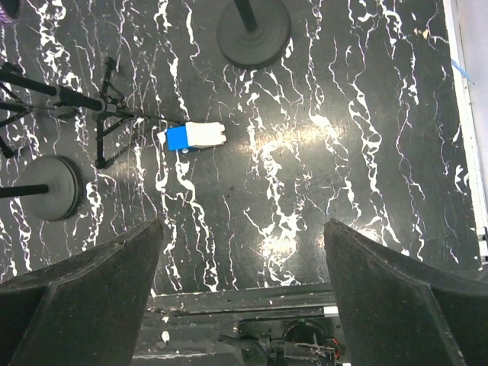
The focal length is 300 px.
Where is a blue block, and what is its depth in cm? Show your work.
Location: (177, 137)
Edges: (175, 128), (178, 149)
Apparent span = √((178 - 175)² + (149 - 128)²) = 21 px
True span ≈ 3.2 cm
Depth = focal length × true span / apparent span = 300 × 3.2 / 21 = 45.7 cm
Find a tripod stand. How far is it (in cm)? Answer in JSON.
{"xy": [105, 106], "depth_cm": 39.7}
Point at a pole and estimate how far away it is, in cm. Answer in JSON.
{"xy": [19, 191], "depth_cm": 45.2}
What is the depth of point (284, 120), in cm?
43.7
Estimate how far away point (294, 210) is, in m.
0.440
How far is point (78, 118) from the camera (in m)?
0.506
